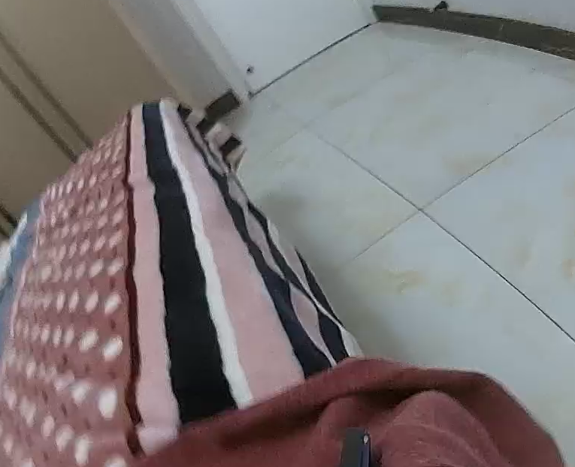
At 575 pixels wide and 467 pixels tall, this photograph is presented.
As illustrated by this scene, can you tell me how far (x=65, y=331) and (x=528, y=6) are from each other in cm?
157.9

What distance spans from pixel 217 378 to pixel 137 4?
204.4 cm

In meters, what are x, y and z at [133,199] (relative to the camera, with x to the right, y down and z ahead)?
(-0.187, -0.047, 0.542)

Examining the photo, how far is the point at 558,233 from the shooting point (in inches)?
31.38

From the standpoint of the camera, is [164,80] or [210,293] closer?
[210,293]

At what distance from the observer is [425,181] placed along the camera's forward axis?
1132 millimetres

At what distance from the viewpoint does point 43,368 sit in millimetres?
391

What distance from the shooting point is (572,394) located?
1.857ft

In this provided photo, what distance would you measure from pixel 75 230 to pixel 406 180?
0.833m

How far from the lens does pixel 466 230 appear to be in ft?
3.073

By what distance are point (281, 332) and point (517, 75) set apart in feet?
4.554

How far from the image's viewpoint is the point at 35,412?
34.4 cm

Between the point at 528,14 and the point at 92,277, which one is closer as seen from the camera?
the point at 92,277

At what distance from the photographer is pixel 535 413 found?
1.906 ft

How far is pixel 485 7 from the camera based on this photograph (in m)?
1.496

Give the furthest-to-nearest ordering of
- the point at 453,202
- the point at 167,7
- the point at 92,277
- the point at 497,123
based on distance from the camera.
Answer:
the point at 167,7 > the point at 497,123 > the point at 453,202 > the point at 92,277

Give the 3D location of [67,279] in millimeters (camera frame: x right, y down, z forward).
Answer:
(-263, 42, 507)

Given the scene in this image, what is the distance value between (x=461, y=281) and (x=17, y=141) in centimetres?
163.8

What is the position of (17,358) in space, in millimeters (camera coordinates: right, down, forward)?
(-324, 126, 466)

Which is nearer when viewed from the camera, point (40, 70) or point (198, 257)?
point (198, 257)

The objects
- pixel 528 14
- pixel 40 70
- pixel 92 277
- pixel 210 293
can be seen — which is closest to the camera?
pixel 210 293

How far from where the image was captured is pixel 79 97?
1.594 m

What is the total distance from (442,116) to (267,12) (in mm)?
1312
